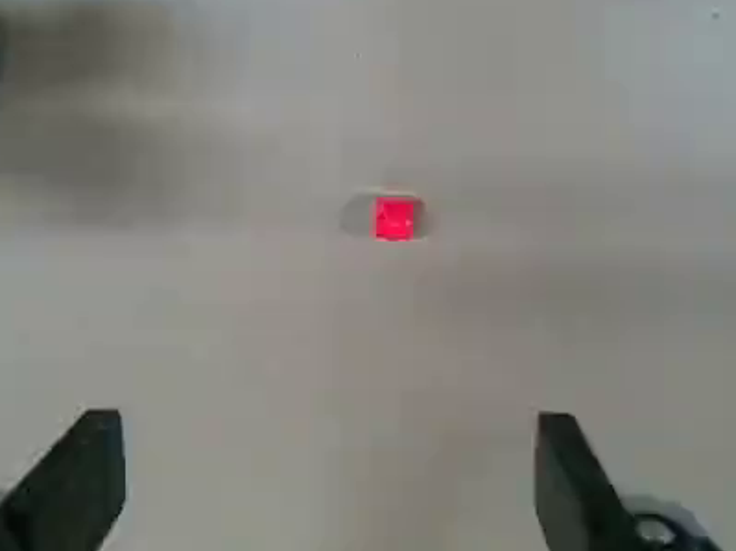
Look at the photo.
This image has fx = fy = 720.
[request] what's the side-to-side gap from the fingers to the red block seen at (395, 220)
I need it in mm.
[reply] right 20 mm
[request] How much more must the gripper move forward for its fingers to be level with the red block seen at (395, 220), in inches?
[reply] 17.0 in
